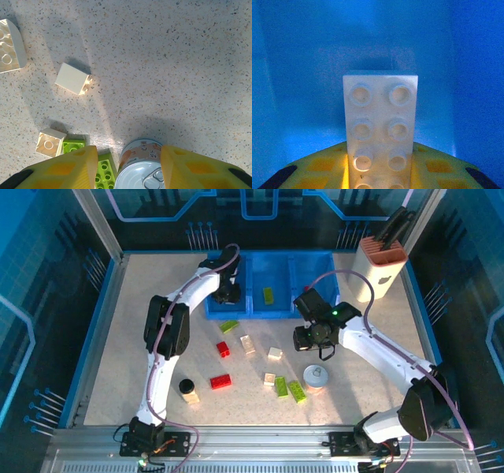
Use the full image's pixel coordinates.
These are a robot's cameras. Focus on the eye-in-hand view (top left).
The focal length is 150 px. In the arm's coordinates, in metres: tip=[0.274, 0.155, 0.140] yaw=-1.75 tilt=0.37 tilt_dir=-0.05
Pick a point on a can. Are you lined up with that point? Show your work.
Can: pixel (143, 173)
Going straight down, the gripper lands at: (132, 111)
Error right in the picture ≈ 0.012 m
Error up in the picture ≈ -0.058 m
Picture right, in the arm's axes = (cos(yaw), sin(yaw)) = (cos(-1.75), sin(-1.75)) = (-0.178, -0.984)
Picture up, in the arm's axes = (-sin(yaw), cos(yaw)) = (0.984, -0.178)
Move = error right · picture right + error up · picture up = 0.012 · (-0.178, -0.984) + (-0.058) · (0.984, -0.178) = (-0.059, -0.001) m
Target = tip + move = (0.274, 0.155) + (-0.059, -0.001) = (0.215, 0.154) m
Length of the move = √((-0.059)² + (-0.001)²) = 0.059 m
Lined up (within 0.02 m)? 0.059 ≥ 0.02, so no
